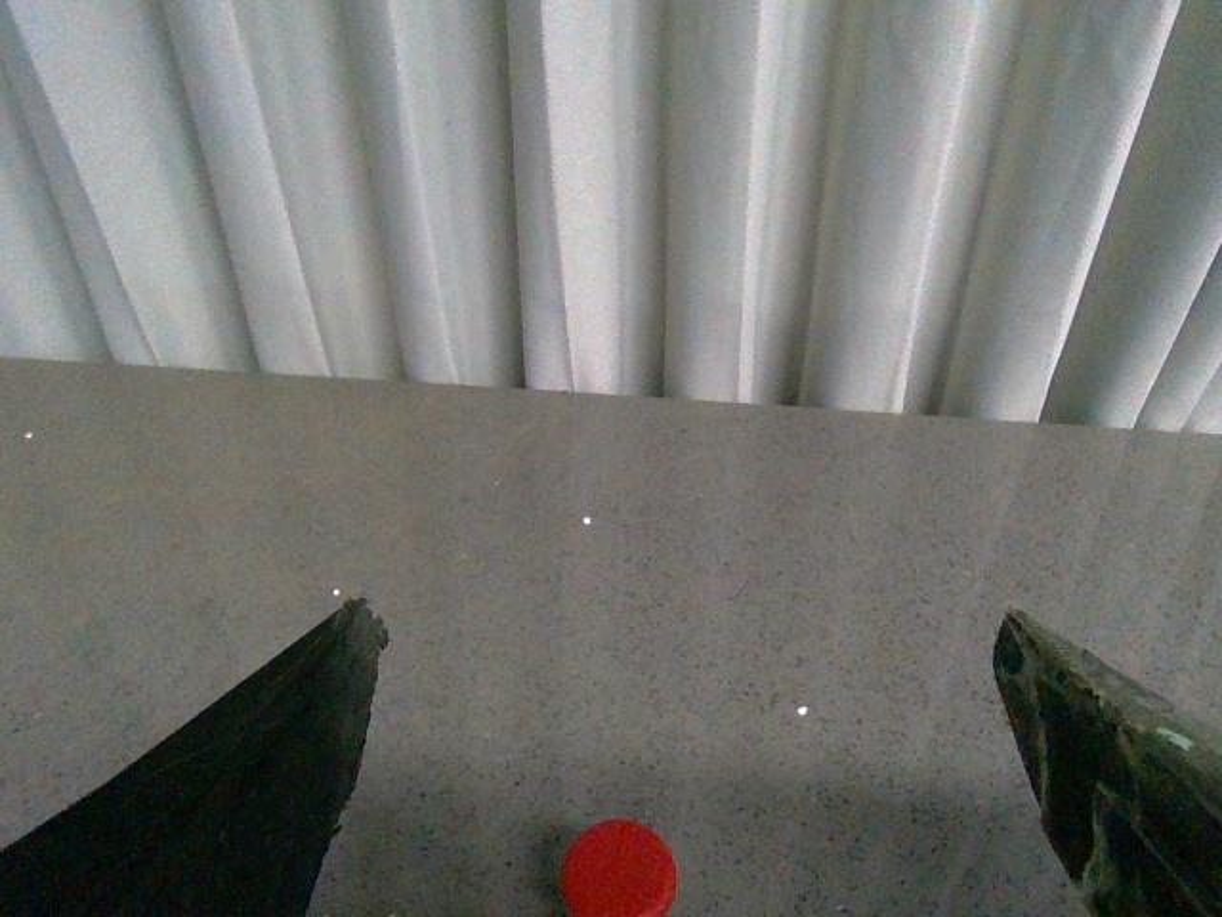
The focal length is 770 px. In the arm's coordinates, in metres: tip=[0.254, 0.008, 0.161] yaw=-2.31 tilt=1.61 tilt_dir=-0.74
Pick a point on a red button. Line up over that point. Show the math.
Red button: pixel (617, 872)
Spot straight below the gripper: below the picture
Offset right in the picture: about -0.002 m
Offset up in the picture: about 0.077 m
Picture right, in the arm's axes = (cos(yaw), sin(yaw)) = (cos(-2.31), sin(-2.31)) = (-0.674, -0.739)
Picture up, in the arm's axes = (-sin(yaw), cos(yaw)) = (0.739, -0.674)
Move = offset right * picture right + offset up * picture up = -0.002 * (-0.674, -0.739) + 0.077 * (0.739, -0.674) = (0.058, -0.050) m
Goal = tip + move = (0.254, 0.008) + (0.058, -0.050) = (0.312, -0.042) m
Length of the move = sqrt(0.058^2 + (-0.050)^2) = 0.077 m
Lined up before the move (within 0.02 m)? 0.077 >= 0.02, so no
